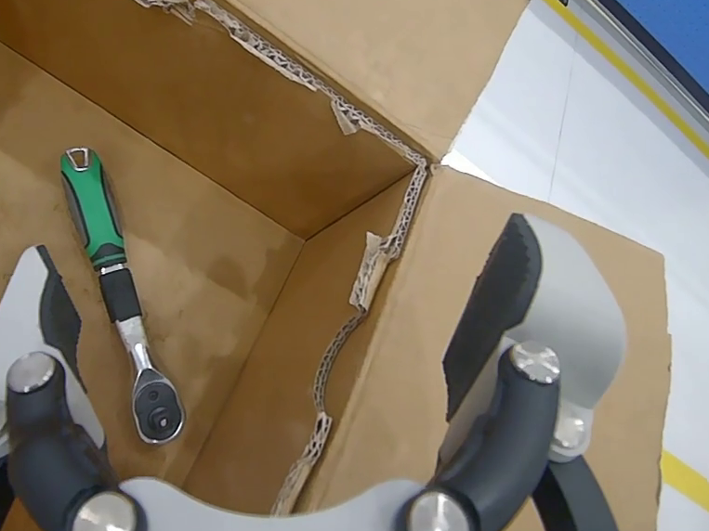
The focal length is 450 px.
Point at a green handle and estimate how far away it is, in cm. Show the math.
Location: (88, 196)
Endpoints: (73, 147), (110, 266)
Apparent size = √((110 − 73)² + (266 − 147)²) = 125 px
Actual size ≈ 8.4 cm
Depth = focal length × actual size ÷ apparent size = 450 × 8.4 ÷ 125 = 30.2 cm
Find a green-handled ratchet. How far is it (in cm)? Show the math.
Location: (159, 417)
Endpoints: (76, 147), (166, 442)
Apparent size = √((166 − 76)² + (442 − 147)²) = 308 px
Actual size ≈ 19.6 cm
Depth = focal length × actual size ÷ apparent size = 450 × 19.6 ÷ 308 = 28.6 cm
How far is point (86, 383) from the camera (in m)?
0.283
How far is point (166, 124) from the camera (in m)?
0.315
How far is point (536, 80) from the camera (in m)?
1.630
